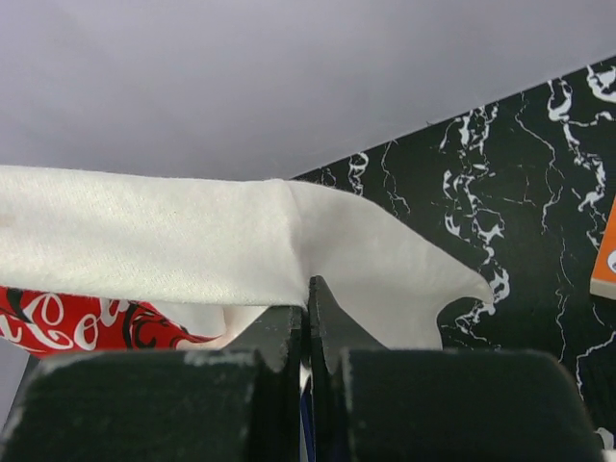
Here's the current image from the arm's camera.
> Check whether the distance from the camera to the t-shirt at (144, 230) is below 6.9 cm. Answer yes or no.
No
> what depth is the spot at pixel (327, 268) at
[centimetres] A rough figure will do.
15
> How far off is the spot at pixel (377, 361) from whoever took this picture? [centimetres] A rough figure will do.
3
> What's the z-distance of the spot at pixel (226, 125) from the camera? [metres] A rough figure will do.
0.45
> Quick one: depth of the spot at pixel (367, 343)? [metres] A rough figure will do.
0.08
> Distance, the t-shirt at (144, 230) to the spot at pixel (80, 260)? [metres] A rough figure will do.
0.02
